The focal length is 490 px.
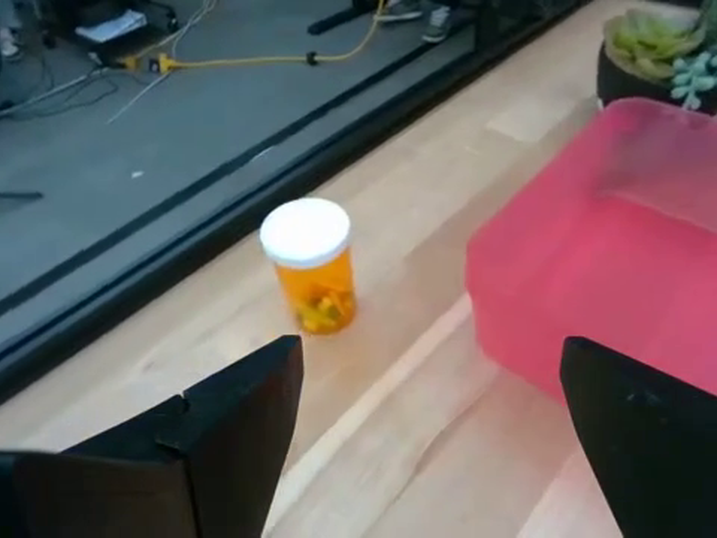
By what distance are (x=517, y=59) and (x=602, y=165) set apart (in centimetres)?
21.6

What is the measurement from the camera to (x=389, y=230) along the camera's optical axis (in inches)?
13.05

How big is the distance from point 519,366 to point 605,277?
0.094m

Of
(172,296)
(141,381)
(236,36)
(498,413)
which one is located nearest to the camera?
(498,413)

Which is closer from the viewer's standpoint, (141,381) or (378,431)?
(378,431)

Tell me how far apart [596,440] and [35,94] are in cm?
275.4

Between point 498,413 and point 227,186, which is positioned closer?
point 498,413

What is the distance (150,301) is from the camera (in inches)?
12.09

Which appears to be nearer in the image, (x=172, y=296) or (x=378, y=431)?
(x=378, y=431)

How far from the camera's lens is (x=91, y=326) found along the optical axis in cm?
28.8

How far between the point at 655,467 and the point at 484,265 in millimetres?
173

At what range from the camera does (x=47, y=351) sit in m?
0.277

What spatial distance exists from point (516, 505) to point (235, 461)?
0.175 meters

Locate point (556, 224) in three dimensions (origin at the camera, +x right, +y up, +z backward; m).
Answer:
(0.124, 0.028, -0.298)

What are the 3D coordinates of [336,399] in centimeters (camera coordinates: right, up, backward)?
(-1.1, -6.7, -24.9)

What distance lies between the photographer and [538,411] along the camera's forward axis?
233 mm

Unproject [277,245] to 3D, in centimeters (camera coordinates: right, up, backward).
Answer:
(-4.0, 1.1, -24.2)

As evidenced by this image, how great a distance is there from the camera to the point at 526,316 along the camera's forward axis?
20.6 centimetres

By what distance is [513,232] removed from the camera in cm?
25.1

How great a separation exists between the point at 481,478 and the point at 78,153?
7.024ft

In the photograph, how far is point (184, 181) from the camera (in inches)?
67.26

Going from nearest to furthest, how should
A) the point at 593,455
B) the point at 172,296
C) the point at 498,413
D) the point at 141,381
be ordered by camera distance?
the point at 593,455
the point at 498,413
the point at 141,381
the point at 172,296

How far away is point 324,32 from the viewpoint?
2.404 meters
